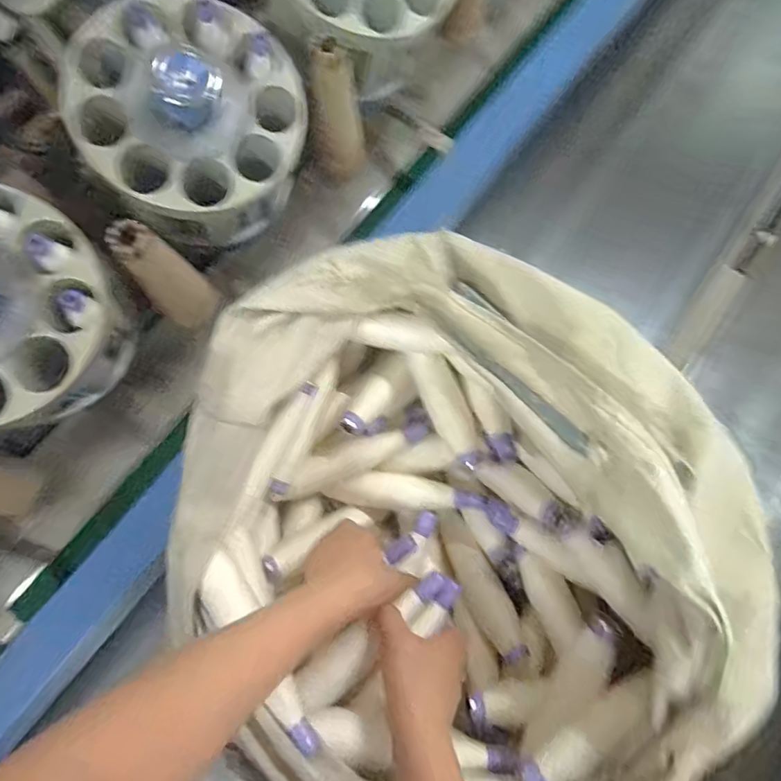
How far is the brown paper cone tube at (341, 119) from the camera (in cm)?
73.0
